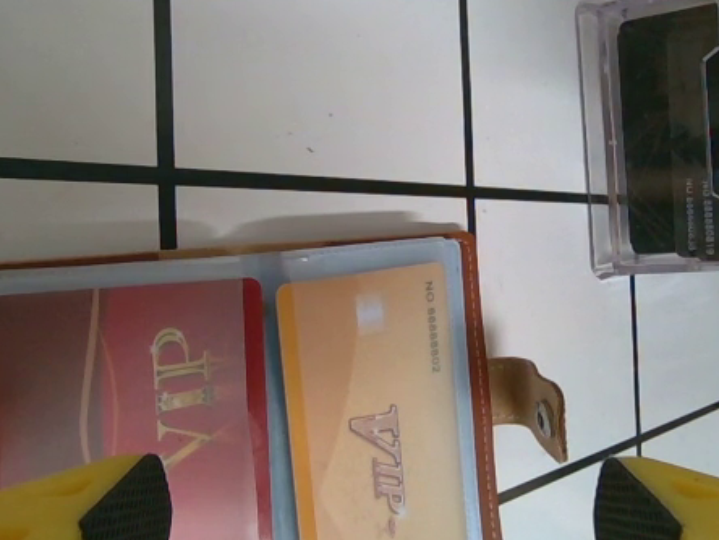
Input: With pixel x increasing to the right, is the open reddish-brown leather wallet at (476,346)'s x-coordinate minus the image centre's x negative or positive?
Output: positive
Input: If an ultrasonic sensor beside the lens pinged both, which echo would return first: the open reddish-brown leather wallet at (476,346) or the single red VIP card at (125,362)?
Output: the single red VIP card
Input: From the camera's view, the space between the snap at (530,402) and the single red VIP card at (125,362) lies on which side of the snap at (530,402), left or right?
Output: left
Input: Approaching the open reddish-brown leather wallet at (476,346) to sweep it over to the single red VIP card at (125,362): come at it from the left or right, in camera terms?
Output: right
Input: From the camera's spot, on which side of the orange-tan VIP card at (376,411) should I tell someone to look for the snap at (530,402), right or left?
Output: right
